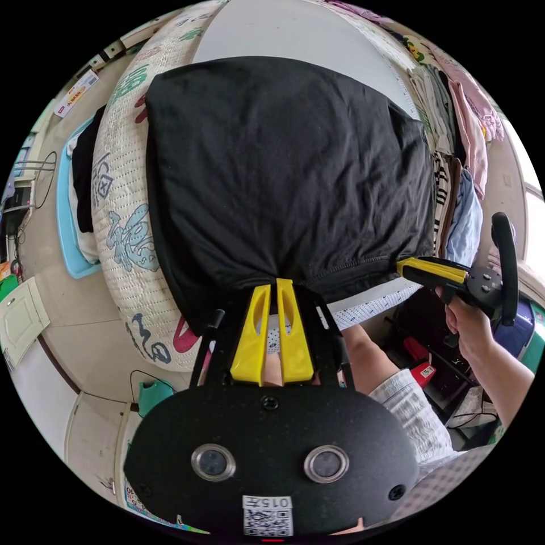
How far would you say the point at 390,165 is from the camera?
16.2 centimetres

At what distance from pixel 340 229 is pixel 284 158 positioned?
10.3 centimetres

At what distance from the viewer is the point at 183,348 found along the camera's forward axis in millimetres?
181

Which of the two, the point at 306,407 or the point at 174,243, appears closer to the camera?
the point at 306,407

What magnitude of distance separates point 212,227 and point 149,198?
0.268 feet

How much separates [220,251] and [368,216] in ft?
0.620

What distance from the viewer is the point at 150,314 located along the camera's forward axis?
16.0 cm

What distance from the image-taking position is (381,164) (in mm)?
160

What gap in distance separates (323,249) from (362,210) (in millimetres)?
77

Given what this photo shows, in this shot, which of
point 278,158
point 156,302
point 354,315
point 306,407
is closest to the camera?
point 306,407

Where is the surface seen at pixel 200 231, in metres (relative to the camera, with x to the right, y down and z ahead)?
(-0.069, -0.044, 0.138)

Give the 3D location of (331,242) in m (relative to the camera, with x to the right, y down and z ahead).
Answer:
(0.070, -0.042, 0.180)

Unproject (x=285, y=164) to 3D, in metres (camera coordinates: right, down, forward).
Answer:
(0.013, -0.115, 0.138)

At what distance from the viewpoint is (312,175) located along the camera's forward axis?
14.7cm

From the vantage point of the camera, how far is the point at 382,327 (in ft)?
3.897

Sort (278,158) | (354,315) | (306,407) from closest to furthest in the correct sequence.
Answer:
(306,407), (278,158), (354,315)

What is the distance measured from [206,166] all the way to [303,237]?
122mm

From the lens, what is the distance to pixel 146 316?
0.524 ft

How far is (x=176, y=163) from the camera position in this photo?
10.8 cm

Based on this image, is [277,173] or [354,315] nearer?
[277,173]

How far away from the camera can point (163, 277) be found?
0.527 ft

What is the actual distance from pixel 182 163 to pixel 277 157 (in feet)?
0.303

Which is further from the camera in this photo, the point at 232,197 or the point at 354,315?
the point at 354,315
